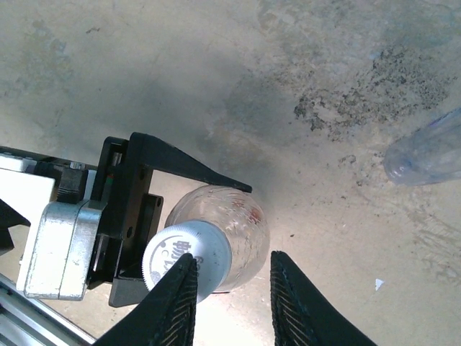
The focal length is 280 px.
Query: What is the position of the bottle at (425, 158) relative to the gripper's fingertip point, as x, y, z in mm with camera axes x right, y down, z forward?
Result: (172, -44, 153)
